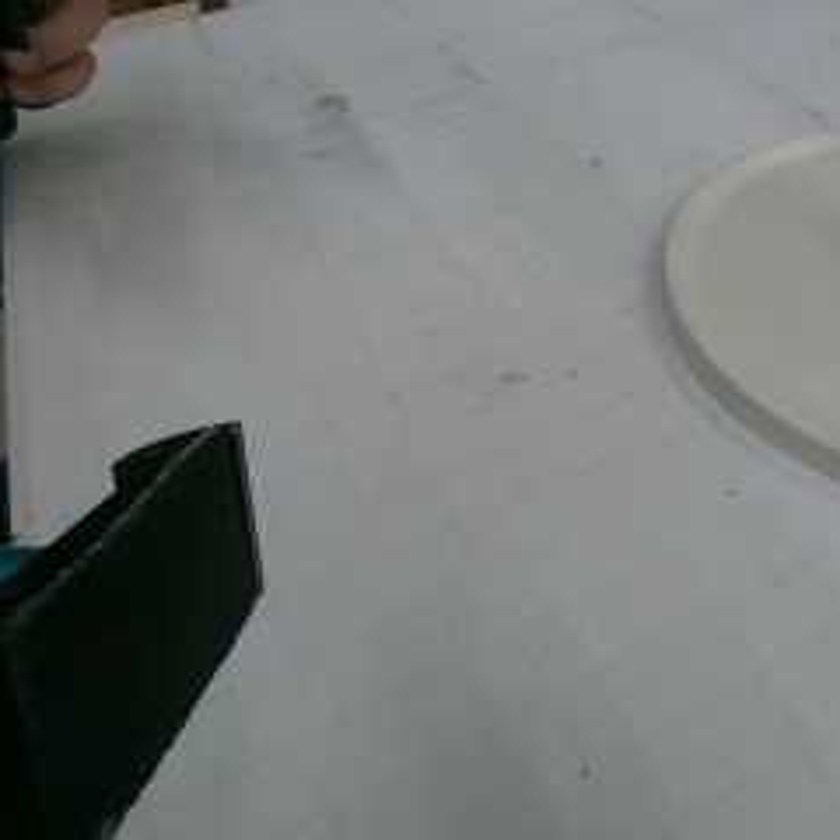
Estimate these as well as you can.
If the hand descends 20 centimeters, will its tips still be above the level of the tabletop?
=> no
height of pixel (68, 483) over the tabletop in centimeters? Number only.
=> 0.0
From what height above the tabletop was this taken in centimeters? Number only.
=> 18.2
